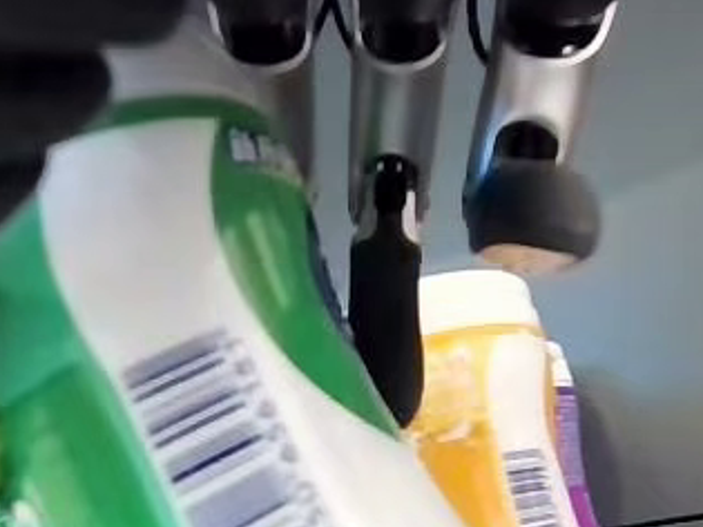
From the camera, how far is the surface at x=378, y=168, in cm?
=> 14.4 centimeters.
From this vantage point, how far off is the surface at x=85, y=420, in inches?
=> About 3.0 inches.
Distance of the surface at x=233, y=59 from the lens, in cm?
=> About 11.0 centimeters.
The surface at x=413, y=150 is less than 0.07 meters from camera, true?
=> no
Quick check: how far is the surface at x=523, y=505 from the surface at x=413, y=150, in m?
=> Around 0.124 meters.
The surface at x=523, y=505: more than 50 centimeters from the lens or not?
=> no
